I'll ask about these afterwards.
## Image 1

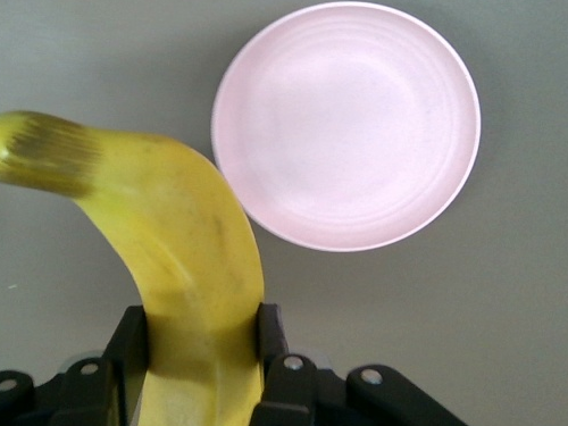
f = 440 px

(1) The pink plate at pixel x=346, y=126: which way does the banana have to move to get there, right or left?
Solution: right
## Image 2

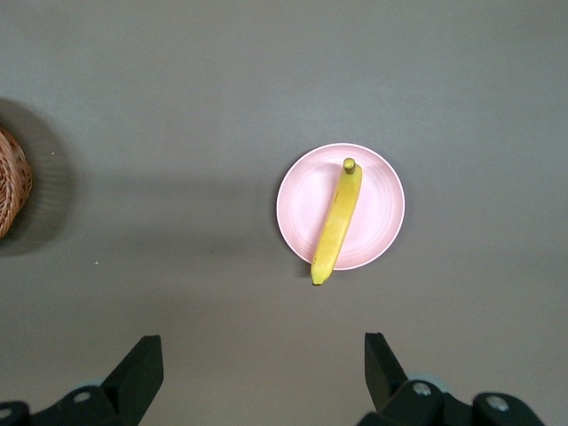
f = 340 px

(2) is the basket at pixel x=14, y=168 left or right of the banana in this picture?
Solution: left
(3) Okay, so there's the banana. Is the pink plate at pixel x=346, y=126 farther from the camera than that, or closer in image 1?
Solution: farther
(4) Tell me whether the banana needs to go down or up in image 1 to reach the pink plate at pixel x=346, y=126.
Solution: up
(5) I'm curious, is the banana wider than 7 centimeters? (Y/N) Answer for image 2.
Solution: N
